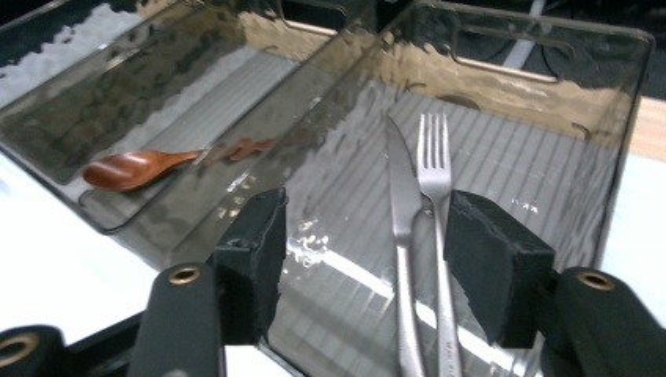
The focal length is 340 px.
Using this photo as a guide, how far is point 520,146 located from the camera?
0.843 ft

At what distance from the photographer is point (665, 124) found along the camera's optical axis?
0.878 feet

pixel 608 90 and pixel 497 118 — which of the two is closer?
pixel 608 90

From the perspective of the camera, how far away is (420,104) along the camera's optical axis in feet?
0.99

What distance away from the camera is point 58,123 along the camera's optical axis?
0.901ft

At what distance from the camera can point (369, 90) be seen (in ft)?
0.84

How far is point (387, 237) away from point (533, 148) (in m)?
0.13

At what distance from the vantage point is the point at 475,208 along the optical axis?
8.8cm

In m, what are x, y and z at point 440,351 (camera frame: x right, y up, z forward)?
(0.058, -0.087, 0.181)

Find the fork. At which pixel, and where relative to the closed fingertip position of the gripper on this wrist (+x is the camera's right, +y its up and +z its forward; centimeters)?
(435, 168), offset (6.7, 2.1, 13.9)

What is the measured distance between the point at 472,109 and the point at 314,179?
152 mm

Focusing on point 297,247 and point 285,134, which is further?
point 297,247

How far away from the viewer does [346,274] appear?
21.6cm

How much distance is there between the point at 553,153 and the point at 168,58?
342mm

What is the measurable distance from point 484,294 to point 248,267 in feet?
0.18

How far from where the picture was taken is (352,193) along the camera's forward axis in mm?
252

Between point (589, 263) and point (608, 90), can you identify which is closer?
point (589, 263)

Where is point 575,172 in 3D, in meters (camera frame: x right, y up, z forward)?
(0.170, 0.012, 0.237)
